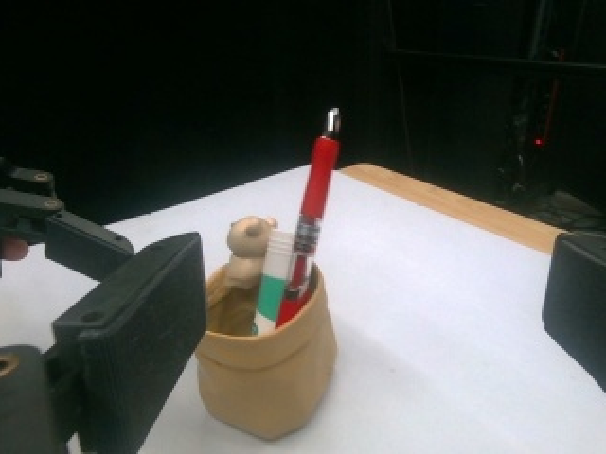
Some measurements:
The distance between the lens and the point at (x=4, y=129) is 0.780 m.
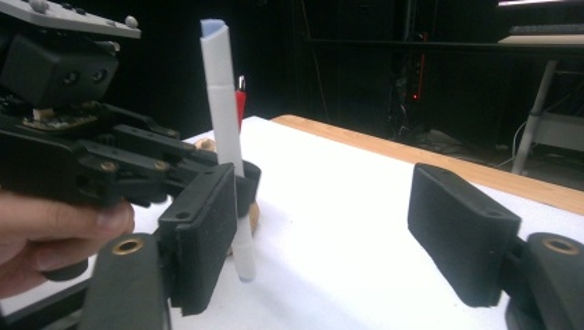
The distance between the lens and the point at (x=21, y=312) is 0.245 m.
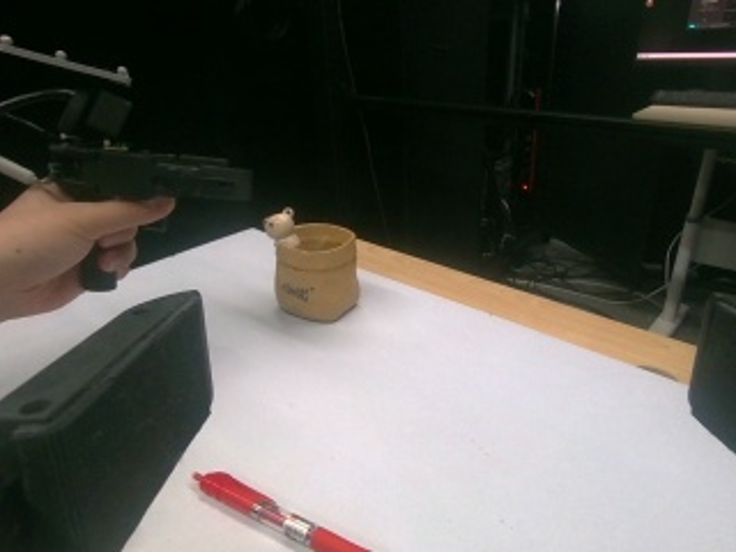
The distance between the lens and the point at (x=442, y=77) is 1.518 m.
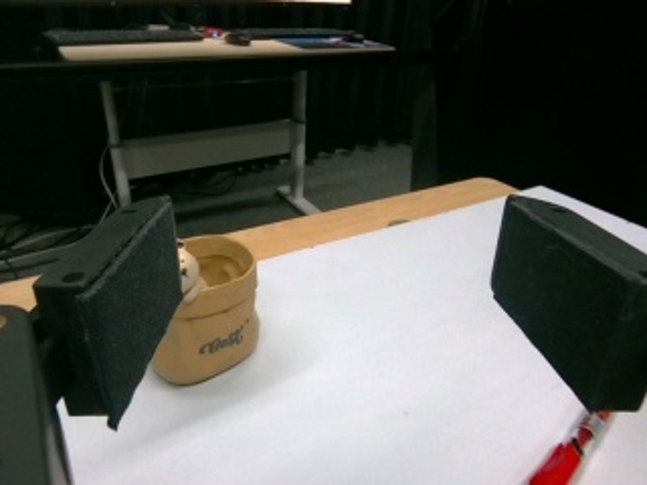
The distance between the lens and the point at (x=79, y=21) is 1.520 m.
